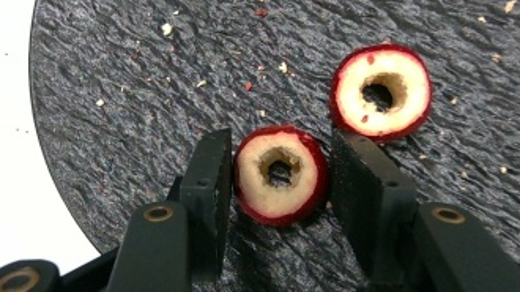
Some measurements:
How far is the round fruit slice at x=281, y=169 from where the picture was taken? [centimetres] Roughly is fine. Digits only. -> 10
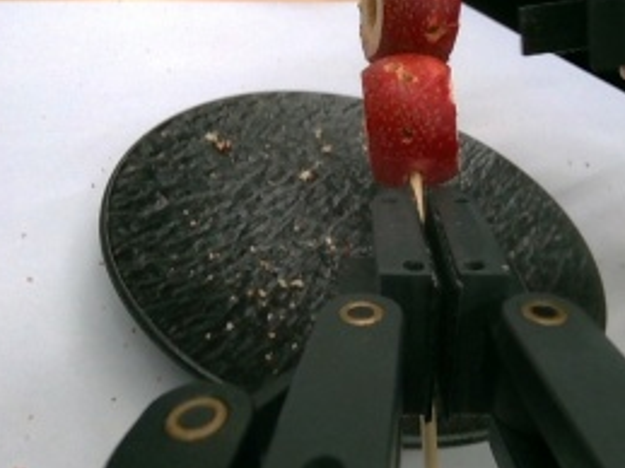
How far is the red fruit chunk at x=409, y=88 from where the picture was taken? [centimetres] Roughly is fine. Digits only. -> 11
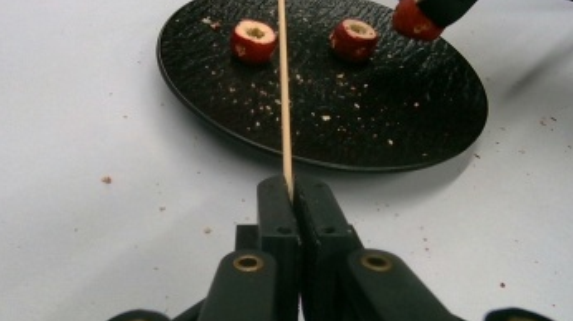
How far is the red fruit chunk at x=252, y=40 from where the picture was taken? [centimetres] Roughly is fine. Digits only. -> 22
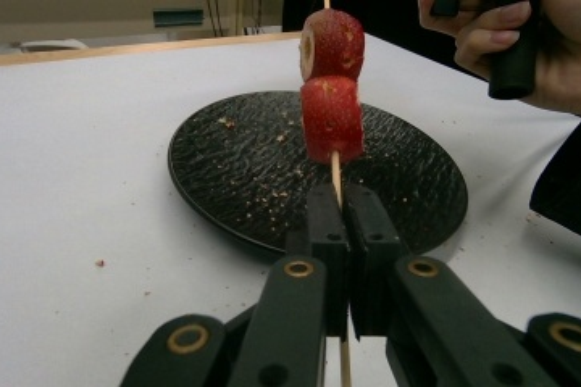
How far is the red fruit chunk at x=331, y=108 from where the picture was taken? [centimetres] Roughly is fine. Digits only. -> 11
